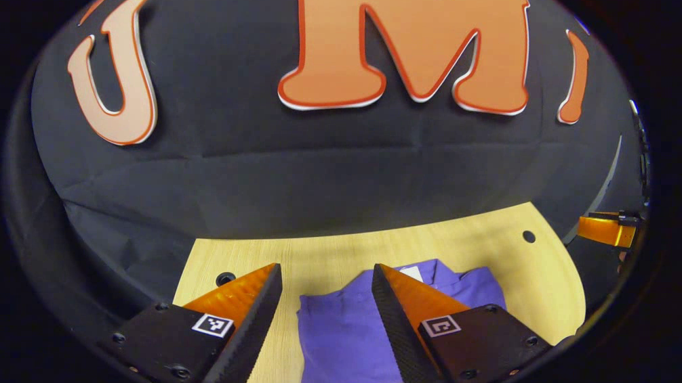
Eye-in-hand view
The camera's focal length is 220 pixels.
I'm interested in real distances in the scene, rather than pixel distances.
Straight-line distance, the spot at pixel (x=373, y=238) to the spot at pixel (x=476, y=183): 279 mm.
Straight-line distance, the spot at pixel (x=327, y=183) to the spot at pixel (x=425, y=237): 321 mm.
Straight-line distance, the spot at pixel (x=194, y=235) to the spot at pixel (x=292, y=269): 275 mm.
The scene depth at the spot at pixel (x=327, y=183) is 335 mm.
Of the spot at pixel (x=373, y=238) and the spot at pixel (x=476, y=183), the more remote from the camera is the spot at pixel (x=373, y=238).
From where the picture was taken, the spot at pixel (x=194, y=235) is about 452 mm away.
